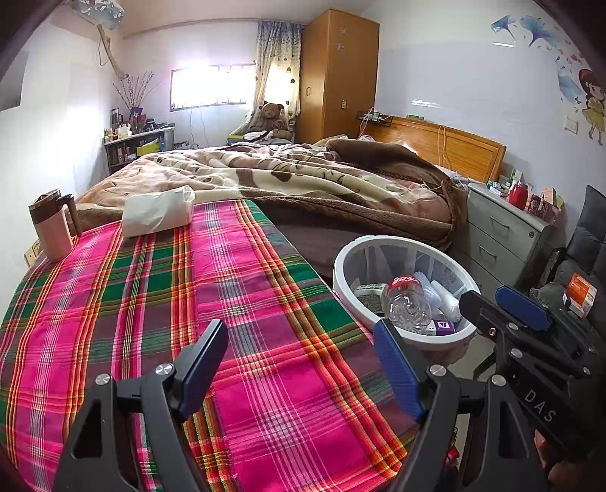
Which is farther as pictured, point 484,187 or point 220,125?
point 220,125

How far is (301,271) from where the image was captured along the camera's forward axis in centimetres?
31.4

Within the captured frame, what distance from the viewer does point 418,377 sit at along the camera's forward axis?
6.9 centimetres

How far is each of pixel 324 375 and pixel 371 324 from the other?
0.276 feet

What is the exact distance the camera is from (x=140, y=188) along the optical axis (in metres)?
0.711

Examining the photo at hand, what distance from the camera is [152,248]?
13.17 inches

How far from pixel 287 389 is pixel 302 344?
52 mm

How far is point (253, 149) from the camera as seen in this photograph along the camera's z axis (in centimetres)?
144.6

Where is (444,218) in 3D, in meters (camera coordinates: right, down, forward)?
(0.557, -0.168, 0.766)

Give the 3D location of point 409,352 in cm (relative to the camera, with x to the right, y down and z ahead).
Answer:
(4.5, 3.7, 8.3)

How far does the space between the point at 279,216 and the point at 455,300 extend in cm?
44.1

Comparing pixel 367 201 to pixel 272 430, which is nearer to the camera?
pixel 272 430

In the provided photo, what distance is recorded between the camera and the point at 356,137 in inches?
76.82

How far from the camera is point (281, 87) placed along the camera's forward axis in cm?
208.5

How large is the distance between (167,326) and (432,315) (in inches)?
14.13

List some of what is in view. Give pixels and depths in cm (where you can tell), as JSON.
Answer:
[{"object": "red label", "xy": [405, 281], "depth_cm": 30.7}, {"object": "round white waste bin", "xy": [347, 293], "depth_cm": 27.9}, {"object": "pink lidded mug", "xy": [53, 226]}, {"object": "white tissue pack", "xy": [157, 211], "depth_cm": 35.4}, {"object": "purple box", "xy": [443, 326], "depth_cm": 28.1}, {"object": "brown blanket", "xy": [303, 181], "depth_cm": 75.9}]

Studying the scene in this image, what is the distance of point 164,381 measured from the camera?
6.4 cm

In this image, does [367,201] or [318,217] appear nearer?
[318,217]
